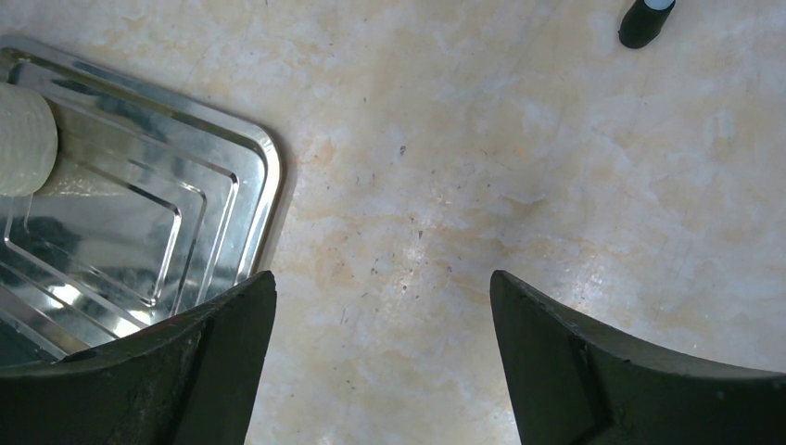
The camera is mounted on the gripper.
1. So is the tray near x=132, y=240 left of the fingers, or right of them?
left
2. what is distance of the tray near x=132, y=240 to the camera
341 mm
